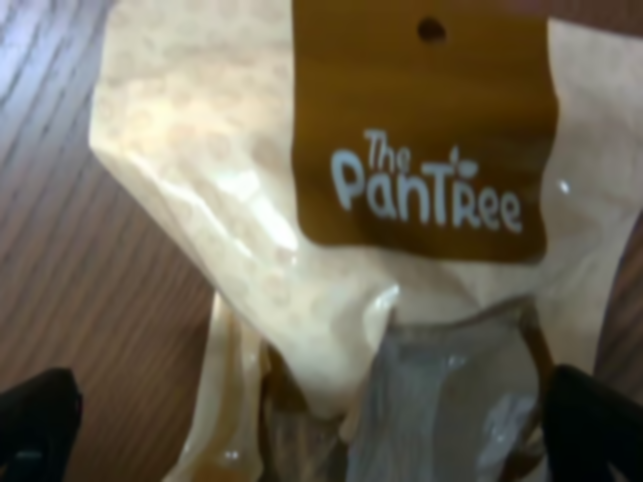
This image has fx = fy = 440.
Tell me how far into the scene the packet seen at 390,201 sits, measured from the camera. 9.8 centimetres
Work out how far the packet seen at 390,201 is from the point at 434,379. 6.4 centimetres
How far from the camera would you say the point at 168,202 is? 8.9 centimetres
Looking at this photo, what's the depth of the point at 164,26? 10.0 centimetres
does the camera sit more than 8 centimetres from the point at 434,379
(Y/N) Y
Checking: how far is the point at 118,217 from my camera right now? 12.0 centimetres
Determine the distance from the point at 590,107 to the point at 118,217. 13.5 centimetres
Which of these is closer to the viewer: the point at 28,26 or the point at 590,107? the point at 28,26
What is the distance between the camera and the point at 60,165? 11.4 centimetres
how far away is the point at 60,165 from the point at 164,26 4.8 centimetres
